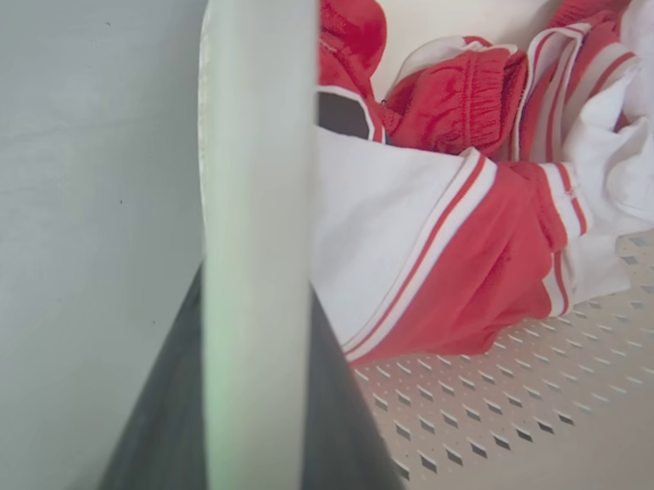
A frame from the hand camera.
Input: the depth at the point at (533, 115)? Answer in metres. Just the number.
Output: 0.240
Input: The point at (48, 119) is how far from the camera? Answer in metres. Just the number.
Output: 0.215
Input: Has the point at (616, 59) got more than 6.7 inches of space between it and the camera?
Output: Yes.
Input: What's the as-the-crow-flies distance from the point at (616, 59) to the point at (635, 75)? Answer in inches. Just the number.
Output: 0.5
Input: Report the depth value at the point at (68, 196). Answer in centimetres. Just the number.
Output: 22.6
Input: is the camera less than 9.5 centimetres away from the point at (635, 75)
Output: No.
